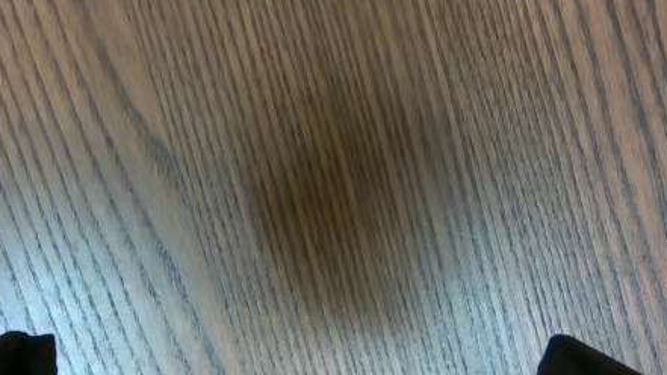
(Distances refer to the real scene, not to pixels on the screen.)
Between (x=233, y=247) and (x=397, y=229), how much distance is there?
5.2 centimetres

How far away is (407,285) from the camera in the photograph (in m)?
0.16

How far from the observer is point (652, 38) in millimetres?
159

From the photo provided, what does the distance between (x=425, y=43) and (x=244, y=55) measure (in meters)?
0.06

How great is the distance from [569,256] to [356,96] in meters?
0.08

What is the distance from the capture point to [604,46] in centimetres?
15.8

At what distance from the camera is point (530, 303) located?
6.41 inches

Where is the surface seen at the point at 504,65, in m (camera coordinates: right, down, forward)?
(0.052, -0.037, 0.156)

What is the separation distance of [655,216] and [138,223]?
0.16m

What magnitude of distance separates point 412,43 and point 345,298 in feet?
0.27

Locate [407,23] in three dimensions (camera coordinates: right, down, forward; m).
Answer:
(0.022, -0.050, 0.153)

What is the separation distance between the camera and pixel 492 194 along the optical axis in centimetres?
15.9

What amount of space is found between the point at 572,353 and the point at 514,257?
0.245 feet

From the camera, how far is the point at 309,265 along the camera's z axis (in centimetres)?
15.7

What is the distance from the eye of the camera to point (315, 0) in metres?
0.15

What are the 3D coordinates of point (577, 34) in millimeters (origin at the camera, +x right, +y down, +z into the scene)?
(73, -47, 157)

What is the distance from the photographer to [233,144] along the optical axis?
153mm

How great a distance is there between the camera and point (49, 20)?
0.15 m
